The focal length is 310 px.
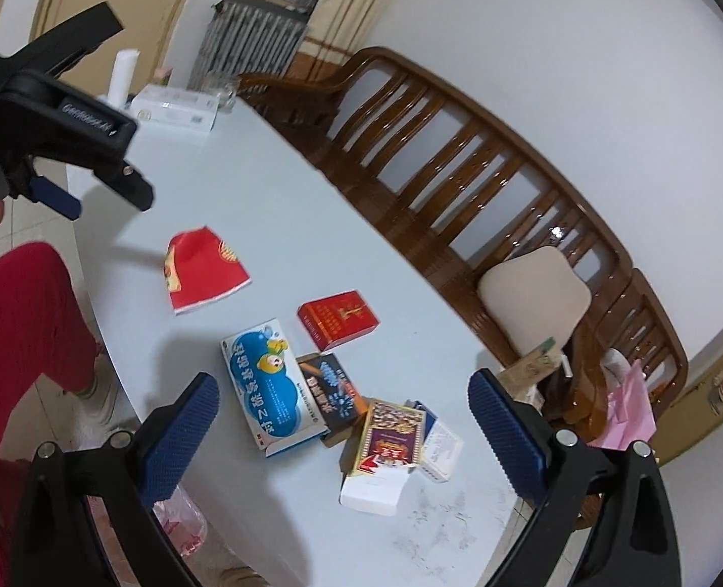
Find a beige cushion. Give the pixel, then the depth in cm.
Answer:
(533, 303), 100.7 cm

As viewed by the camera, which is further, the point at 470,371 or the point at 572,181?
the point at 572,181

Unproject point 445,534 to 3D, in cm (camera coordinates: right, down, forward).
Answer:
(9.6, 26.4, 25.6)

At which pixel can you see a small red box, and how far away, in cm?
(339, 318), 35.7 cm

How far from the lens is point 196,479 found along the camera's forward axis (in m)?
0.19

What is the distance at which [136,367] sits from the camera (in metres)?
0.22

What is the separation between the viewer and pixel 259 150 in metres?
0.56

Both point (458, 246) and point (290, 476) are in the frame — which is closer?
point (290, 476)

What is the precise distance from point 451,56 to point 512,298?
114.7 cm

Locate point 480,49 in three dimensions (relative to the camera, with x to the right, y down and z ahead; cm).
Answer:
(57.2, -112.2, 103.1)

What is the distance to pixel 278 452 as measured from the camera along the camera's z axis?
24.3cm

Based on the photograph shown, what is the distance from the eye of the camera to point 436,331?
18.74 inches

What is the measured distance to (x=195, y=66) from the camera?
931mm

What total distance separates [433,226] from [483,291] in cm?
39.8

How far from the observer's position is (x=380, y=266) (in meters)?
0.51

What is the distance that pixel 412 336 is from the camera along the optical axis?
1.439ft

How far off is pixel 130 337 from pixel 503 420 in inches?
11.80

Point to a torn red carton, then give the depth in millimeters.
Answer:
(205,267), 303 millimeters

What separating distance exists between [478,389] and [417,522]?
0.829ft

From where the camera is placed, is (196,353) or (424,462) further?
(424,462)

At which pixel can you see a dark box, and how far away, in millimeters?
[334,393], 284 millimeters

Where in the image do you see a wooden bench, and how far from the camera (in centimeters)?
(473,166), 121.1 centimeters
